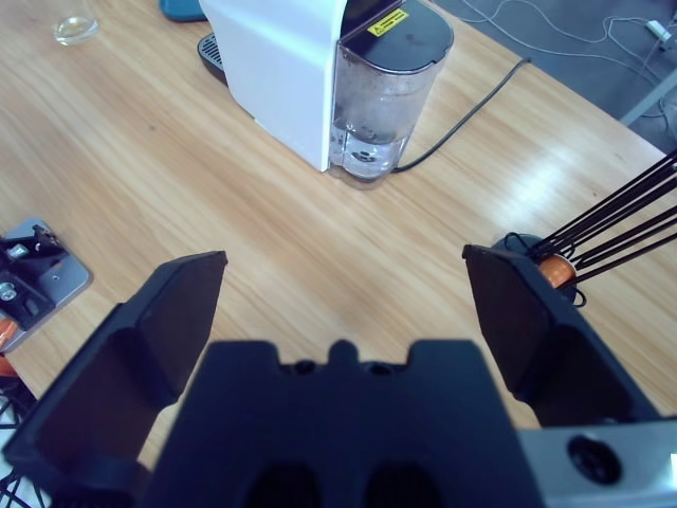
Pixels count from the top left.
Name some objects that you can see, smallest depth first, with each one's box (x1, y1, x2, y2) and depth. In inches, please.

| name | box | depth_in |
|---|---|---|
| white coffee machine | [200, 0, 453, 183] | 11.1 |
| orange coffee capsule | [538, 254, 577, 288] | 12.2 |

